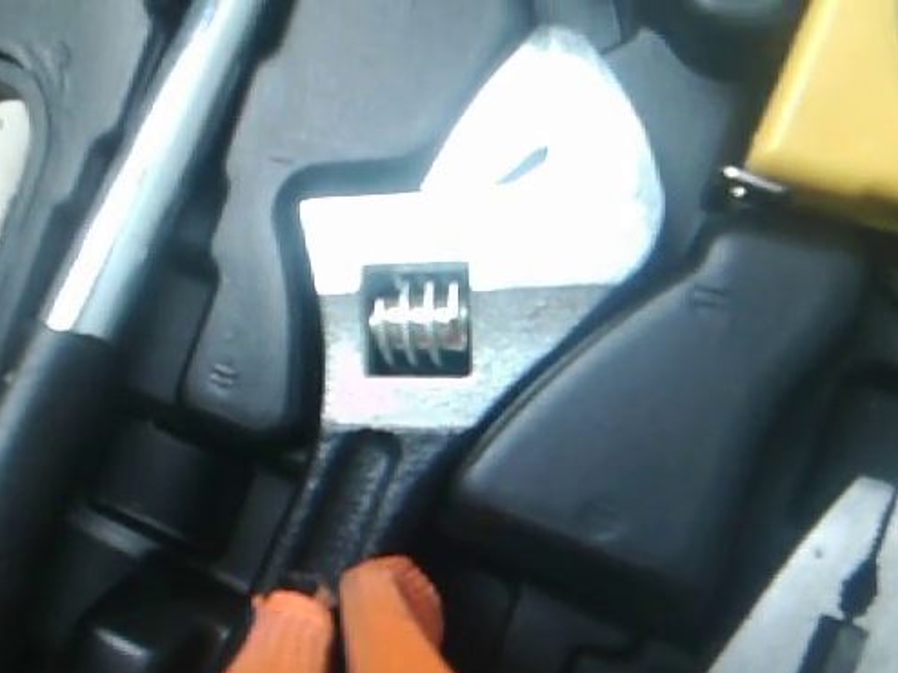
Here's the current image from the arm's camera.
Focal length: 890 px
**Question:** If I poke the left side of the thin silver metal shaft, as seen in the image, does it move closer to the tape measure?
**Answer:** Yes

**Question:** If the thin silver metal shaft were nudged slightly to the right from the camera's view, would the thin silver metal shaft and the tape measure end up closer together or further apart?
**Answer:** Closer together

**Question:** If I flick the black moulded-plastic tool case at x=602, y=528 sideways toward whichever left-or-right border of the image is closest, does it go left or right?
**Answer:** Right

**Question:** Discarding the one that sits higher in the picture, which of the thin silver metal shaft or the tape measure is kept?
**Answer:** The thin silver metal shaft

